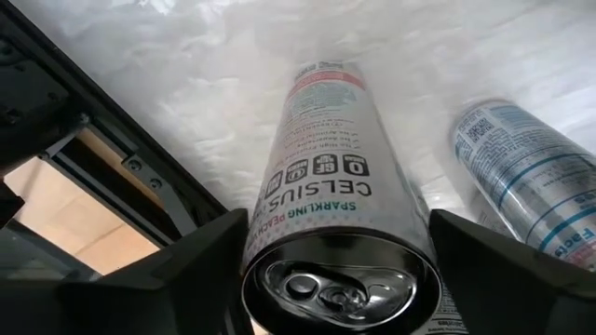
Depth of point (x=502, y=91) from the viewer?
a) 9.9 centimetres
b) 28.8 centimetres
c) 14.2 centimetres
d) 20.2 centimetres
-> d
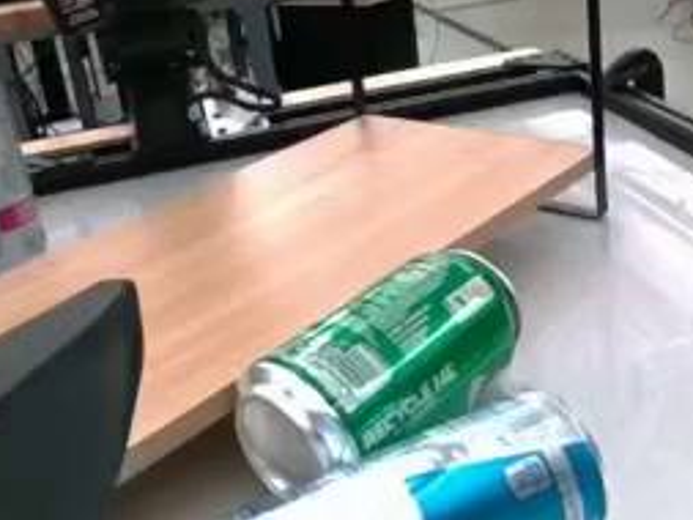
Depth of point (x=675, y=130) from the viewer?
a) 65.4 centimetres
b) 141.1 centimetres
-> a
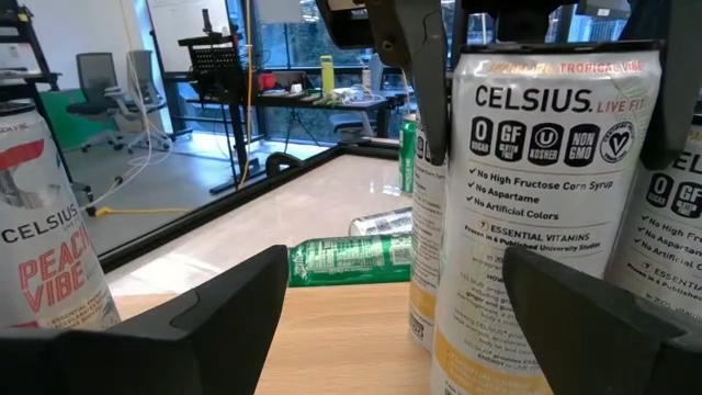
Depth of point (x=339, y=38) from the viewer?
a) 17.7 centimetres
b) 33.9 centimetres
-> a
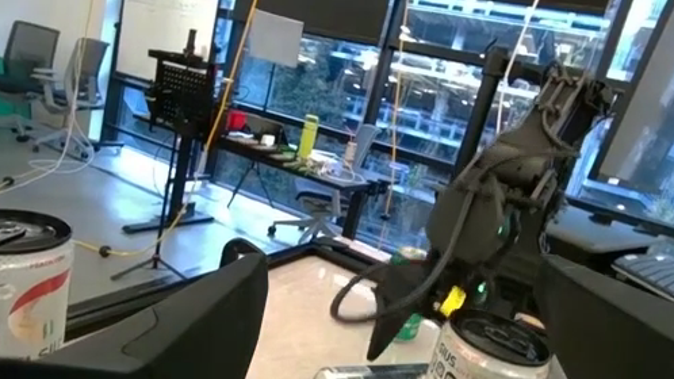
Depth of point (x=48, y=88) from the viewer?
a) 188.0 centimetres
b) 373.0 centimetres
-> b
